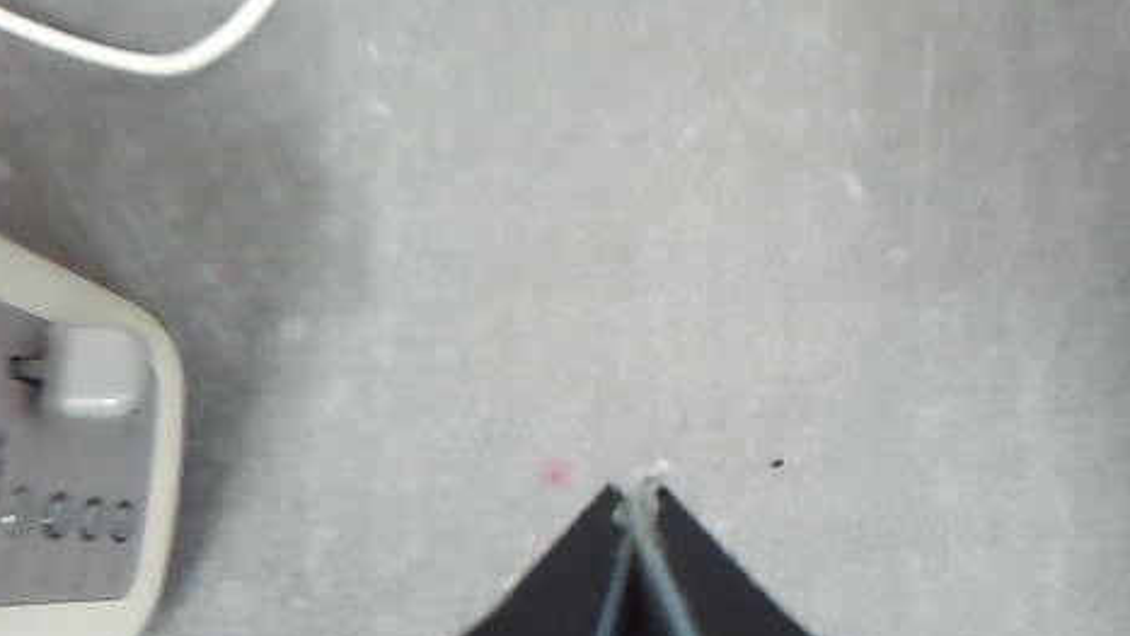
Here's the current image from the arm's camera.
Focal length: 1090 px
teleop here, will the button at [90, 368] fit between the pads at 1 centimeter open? no
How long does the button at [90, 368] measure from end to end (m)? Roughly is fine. A ruler laid along the button at [90, 368] would read about 0.04 meters.
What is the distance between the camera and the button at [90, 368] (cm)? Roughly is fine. Along the camera's viewing axis, the button at [90, 368] is 31 centimeters out.
